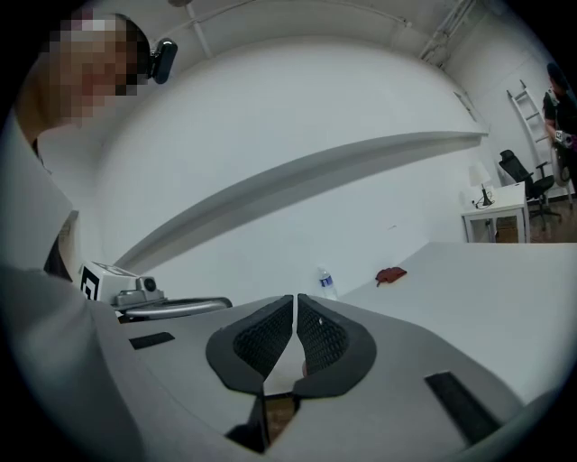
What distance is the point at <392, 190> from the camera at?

Around 69.5cm.

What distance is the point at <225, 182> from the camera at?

Around 53.0cm.

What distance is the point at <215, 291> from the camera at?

Around 66.6cm.

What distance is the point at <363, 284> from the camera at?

Around 68.1cm.

